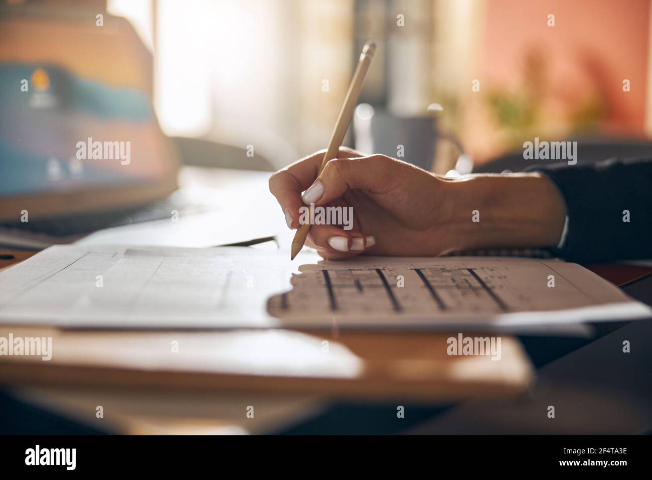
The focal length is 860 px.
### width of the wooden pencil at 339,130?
7 mm

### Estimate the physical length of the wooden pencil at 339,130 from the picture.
155 mm

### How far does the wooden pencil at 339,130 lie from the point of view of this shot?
578 mm

